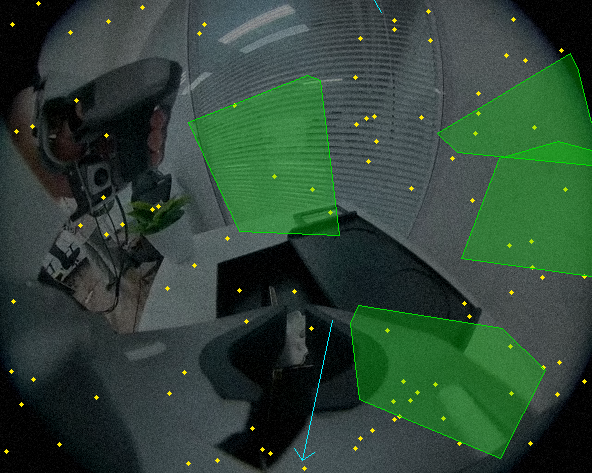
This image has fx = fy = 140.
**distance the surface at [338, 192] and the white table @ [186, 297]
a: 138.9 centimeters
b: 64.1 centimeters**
b

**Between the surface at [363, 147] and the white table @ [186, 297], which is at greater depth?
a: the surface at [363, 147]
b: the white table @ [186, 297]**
a

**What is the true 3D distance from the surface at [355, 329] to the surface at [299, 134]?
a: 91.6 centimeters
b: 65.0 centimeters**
b

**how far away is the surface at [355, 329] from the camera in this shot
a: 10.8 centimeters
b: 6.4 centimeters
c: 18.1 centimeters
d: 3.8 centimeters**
b

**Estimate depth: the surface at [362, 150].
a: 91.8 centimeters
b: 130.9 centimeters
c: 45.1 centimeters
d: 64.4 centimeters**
c

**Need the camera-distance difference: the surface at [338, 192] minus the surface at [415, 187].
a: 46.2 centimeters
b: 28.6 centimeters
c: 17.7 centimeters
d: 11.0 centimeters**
c

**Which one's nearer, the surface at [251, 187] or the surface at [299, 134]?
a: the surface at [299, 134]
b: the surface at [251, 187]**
a

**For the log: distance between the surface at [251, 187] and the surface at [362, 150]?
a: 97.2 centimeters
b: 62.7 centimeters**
b

